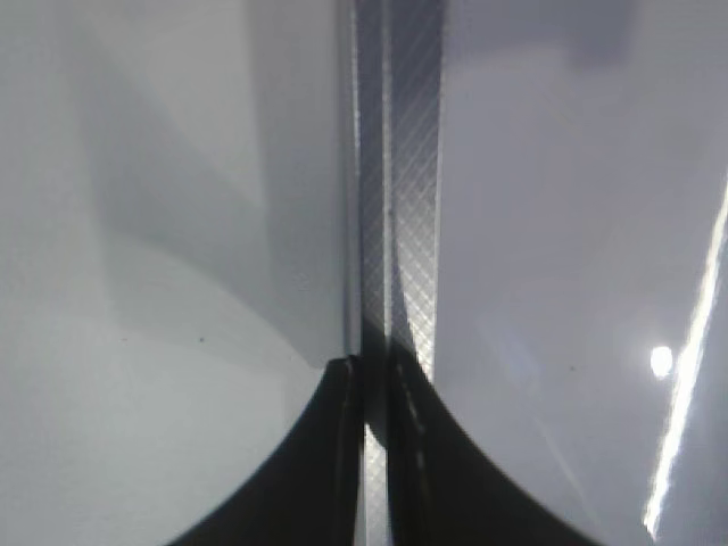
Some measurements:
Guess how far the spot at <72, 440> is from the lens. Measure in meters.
About 0.156m from the camera.
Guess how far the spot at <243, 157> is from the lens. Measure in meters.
About 0.132m from the camera.
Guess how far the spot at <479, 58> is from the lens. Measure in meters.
About 0.127m from the camera.
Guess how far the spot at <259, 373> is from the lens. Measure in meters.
About 0.158m from the camera.
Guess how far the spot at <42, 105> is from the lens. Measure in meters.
About 0.120m from the camera.
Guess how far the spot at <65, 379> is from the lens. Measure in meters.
About 0.148m from the camera.
